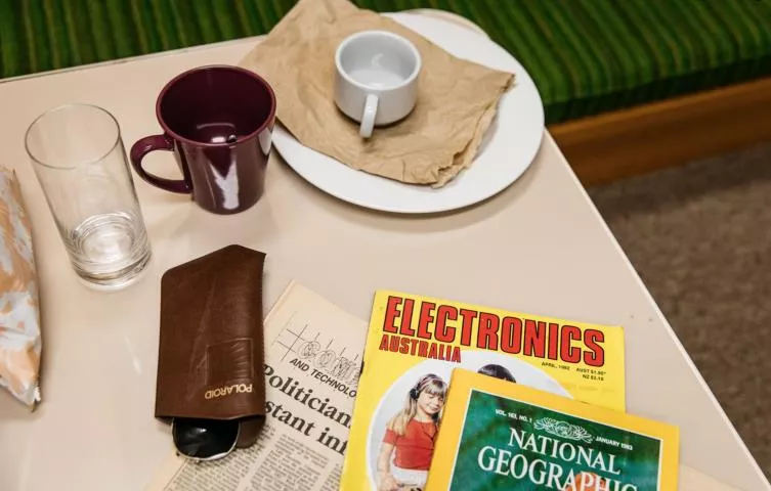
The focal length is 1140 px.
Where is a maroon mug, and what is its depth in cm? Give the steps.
Location: (214, 136)
Endpoints: (206, 209), (221, 65)
Span in pixels = sqrt((221 - 206)^2 + (209 - 65)^2) = 145 px
Physical span: about 11.4 cm
Distance from the camera = focal length * physical span / span in pixels = 1140 * 11.4 / 145 = 89.6 cm
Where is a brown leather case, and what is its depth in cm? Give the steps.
Location: (213, 342)
Endpoints: (215, 252), (238, 444)
Span in pixels = sqrt((238 - 215)^2 + (444 - 252)^2) = 193 px
Physical span: about 14.0 cm
Distance from the camera = focal length * physical span / span in pixels = 1140 * 14.0 / 193 = 82.7 cm
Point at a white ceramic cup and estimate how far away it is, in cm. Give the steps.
Location: (376, 78)
Endpoints: (368, 137), (381, 31)
Span in pixels = sqrt((381 - 368)^2 + (137 - 31)^2) = 107 px
Physical span: about 9.2 cm
Distance from the camera = focal length * physical span / span in pixels = 1140 * 9.2 / 107 = 98.0 cm
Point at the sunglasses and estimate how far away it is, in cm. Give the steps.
Location: (204, 438)
Endpoints: (172, 437), (238, 438)
Span in pixels = sqrt((238 - 172)^2 + (438 - 437)^2) = 66 px
Physical span: about 4.6 cm
Distance from the camera = focal length * physical span / span in pixels = 1140 * 4.6 / 66 = 79.5 cm
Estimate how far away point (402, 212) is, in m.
0.912
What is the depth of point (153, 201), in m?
0.923
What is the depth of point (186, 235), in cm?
90.3
